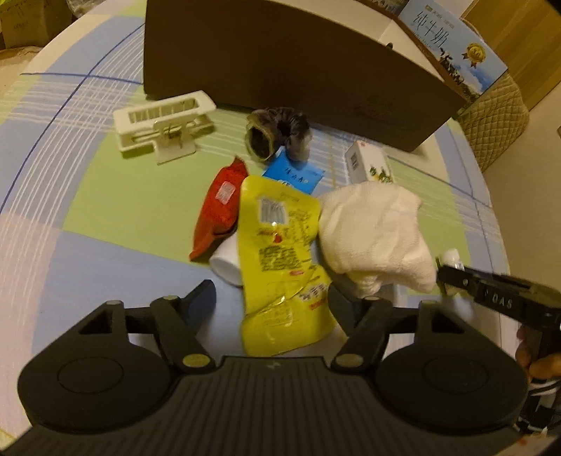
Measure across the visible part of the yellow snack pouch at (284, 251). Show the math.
True size ≈ 10.8 cm
Edges: (282, 184), (289, 350)
Apparent size = √((289 - 282)² + (350 - 184)²) = 166 px
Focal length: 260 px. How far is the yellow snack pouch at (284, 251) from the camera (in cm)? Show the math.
Distance = focal length × true size / apparent size = 260 × 10.8 / 166 = 16.9 cm
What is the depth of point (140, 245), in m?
0.16
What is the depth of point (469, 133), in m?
0.67
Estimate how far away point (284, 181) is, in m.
0.22
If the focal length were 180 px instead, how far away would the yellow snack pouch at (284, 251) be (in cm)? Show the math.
Distance = focal length × true size / apparent size = 180 × 10.8 / 166 = 11.7 cm
